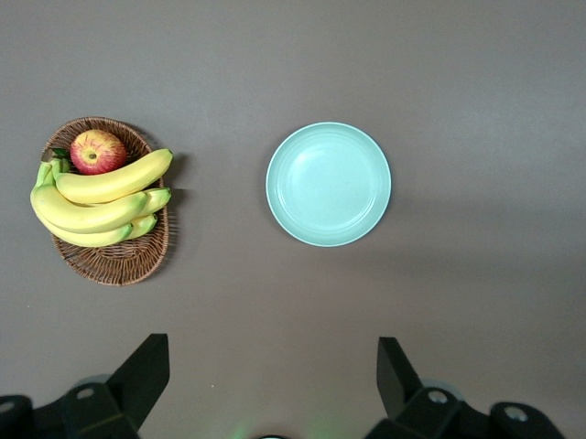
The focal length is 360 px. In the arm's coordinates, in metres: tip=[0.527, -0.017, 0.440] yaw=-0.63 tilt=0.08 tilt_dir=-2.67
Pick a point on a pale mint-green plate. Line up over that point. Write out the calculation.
Pale mint-green plate: pixel (328, 176)
Where the gripper would land: (299, 219)
Offset right in the picture ≈ 0.048 m
Offset up in the picture ≈ 0.071 m
Picture right, in the arm's axes = (cos(yaw), sin(yaw)) = (cos(-0.63), sin(-0.63)) = (0.808, -0.589)
Picture up, in the arm's axes = (-sin(yaw), cos(yaw)) = (0.589, 0.808)
Move = offset right * picture right + offset up * picture up = 0.048 * (0.808, -0.589) + 0.071 * (0.589, 0.808) = (0.081, 0.029) m
Target = tip + move = (0.527, -0.017) + (0.081, 0.029) = (0.608, 0.012) m
Length of the move = sqrt(0.081^2 + 0.029^2) = 0.086 m
Already lined up (within 0.02 m)? 0.086 >= 0.02, so no
